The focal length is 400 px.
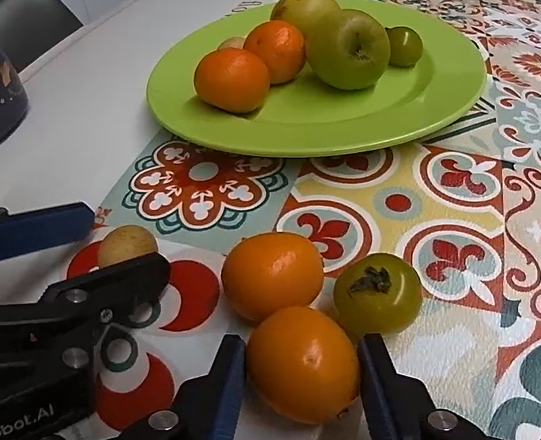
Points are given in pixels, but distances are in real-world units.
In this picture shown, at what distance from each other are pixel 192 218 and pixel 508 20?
1.179 feet

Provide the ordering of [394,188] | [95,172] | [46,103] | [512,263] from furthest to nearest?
1. [46,103]
2. [95,172]
3. [394,188]
4. [512,263]

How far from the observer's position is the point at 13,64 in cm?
42.6

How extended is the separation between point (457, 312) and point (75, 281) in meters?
0.135

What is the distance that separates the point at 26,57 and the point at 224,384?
0.545 m

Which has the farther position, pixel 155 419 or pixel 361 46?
pixel 361 46

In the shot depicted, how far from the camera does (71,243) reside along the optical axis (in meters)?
0.171

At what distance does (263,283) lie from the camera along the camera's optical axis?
12.7 cm

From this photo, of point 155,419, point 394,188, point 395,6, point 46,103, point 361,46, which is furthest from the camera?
point 46,103

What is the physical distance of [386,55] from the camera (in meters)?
0.207

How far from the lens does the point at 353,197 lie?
17.8 centimetres

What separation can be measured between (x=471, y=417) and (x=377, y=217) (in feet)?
0.304

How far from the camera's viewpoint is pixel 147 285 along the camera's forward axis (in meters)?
0.146

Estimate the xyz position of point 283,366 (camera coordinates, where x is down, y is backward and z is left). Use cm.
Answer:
(4.0, -10.3, -0.3)

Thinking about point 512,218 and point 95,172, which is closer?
point 512,218

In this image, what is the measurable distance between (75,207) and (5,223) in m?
0.036

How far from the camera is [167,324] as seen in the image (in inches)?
5.89

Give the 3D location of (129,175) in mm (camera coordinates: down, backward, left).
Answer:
(-26, -216, 80)

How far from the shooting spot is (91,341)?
102 millimetres

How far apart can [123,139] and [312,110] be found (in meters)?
0.121

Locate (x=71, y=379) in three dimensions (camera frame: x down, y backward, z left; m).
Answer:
(0.037, -0.081, 0.048)

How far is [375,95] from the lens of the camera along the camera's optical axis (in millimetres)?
222

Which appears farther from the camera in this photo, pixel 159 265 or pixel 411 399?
pixel 159 265
